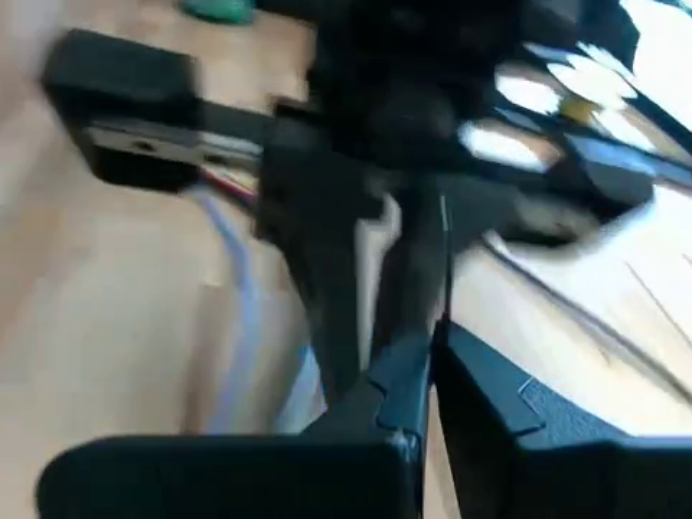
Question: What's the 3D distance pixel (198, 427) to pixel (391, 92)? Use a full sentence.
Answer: From pixel (198, 427) to pixel (391, 92) it is 12.5 cm.

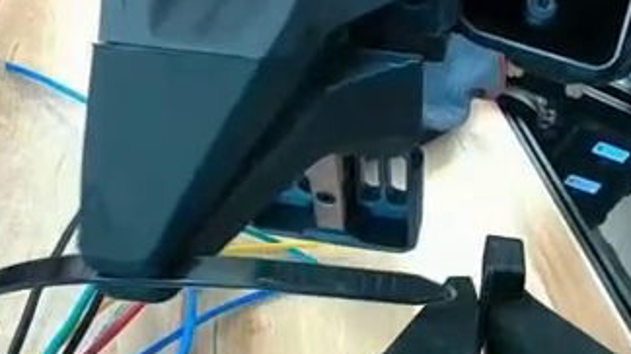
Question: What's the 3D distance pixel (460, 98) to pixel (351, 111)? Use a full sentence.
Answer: From pixel (460, 98) to pixel (351, 111) it is 26.3 cm.

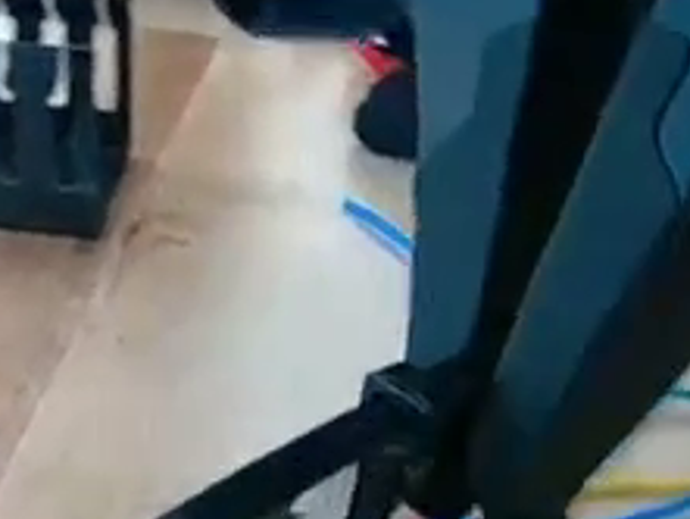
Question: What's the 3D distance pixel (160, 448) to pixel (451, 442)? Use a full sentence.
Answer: From pixel (160, 448) to pixel (451, 442) it is 10.8 cm.

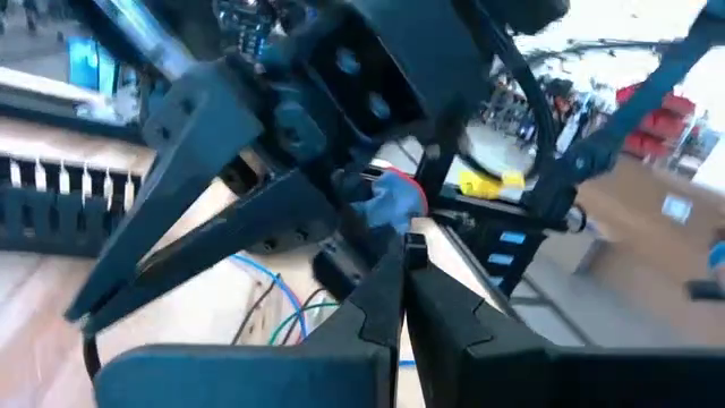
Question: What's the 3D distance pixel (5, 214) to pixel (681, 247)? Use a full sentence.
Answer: From pixel (5, 214) to pixel (681, 247) it is 277.4 cm.

